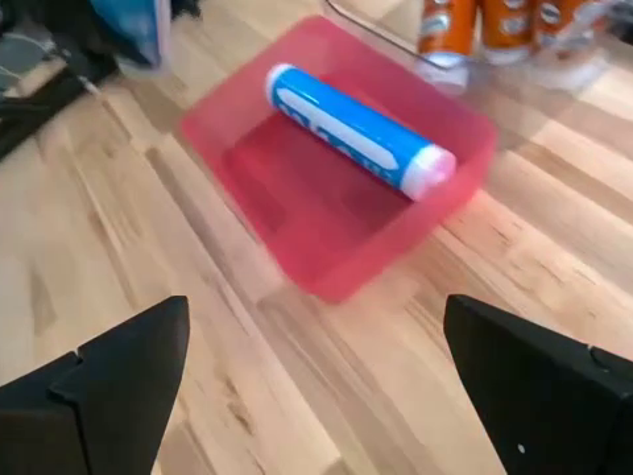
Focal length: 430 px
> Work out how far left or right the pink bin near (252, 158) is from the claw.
Left 4.8cm.
